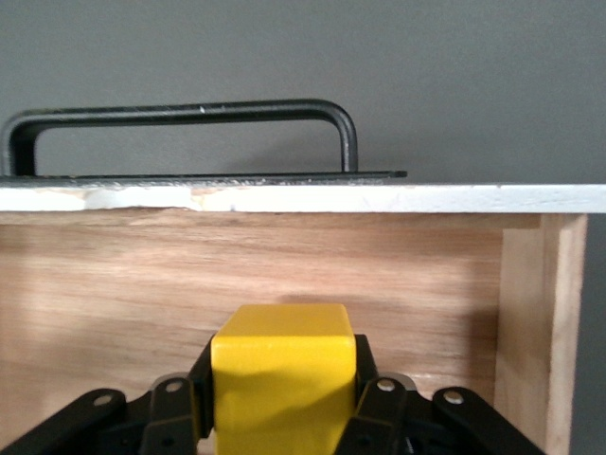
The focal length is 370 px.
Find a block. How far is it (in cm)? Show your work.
Position in the image: (282, 359)
Edge pixels: (213, 379), (354, 379)
Size in the image = 354 − 213 = 141 px
Real size ≈ 4.7 cm
Distance from the camera = focal length × real size ÷ size in the image = 370 × 4.7 ÷ 141 = 12.3 cm
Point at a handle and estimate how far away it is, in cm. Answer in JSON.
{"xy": [24, 128], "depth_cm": 16.5}
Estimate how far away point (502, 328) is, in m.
0.178
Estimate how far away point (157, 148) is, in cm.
31.4
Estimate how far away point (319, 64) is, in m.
0.288
